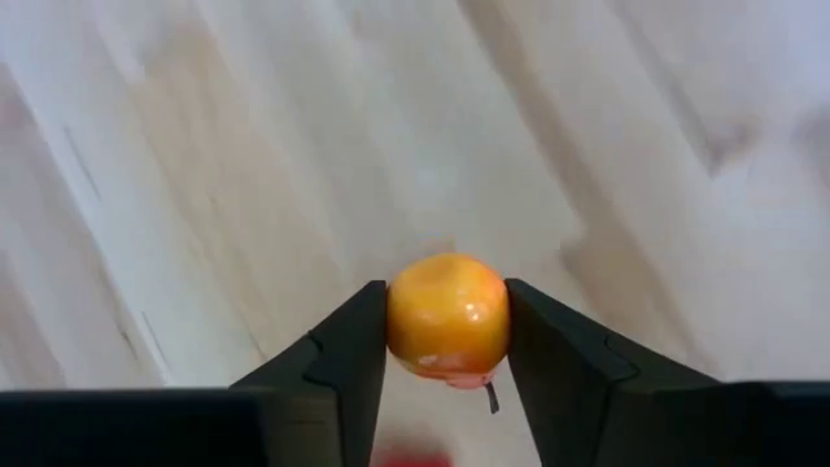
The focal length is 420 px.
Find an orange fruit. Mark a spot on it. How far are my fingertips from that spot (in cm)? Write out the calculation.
Where the fingertips would meet: pixel (453, 304), depth ~ 10.9 cm
Orange fruit: pixel (448, 310), depth ~ 9.3 cm
Forward = object depth - fingertip depth = 9.3 - 10.9 = -1.6 cm
Right of the fingertips ~ -0.3 cm
Down from the fingertips ~ -0.1 cm
Straight-line distance = sqrt(forward**2 + right**2 + down**2) = sqrt((-1.6)**2 + (-0.3)**2 + (-0.1)**2) = 1.6 cm
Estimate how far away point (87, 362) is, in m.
0.181
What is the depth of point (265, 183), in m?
0.164
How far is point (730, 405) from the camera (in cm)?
4.0
